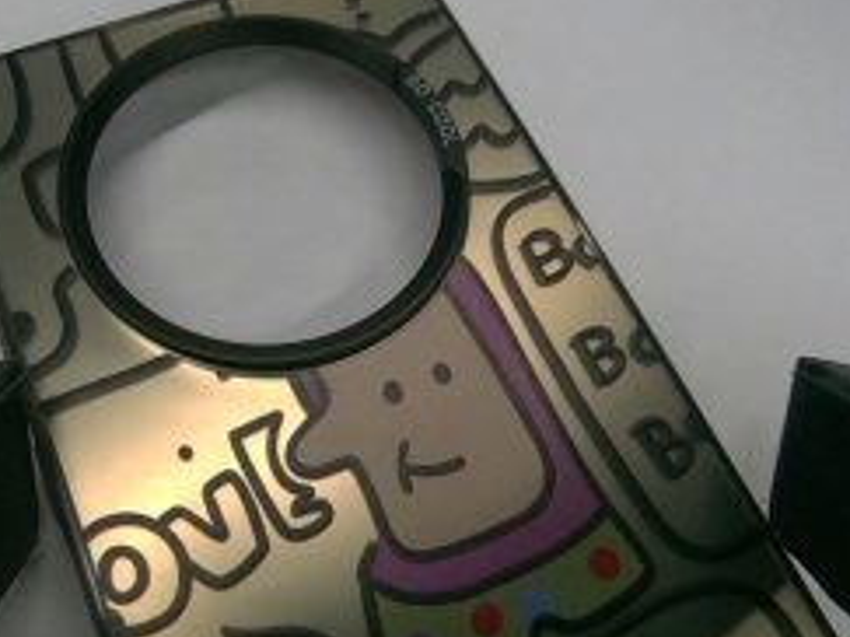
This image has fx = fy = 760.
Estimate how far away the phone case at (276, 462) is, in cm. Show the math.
Actual span: about 7.6 cm
Endpoints: (66, 533), (650, 338)
Span in the image = sqrt((650 - 66)^2 + (533 - 338)^2) = 616 px
Depth = focal length * actual span / span in the image = 760 * 7.6 / 616 = 9.4 cm
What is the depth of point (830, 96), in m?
0.13
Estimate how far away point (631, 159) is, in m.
0.12
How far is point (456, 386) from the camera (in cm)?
9.7
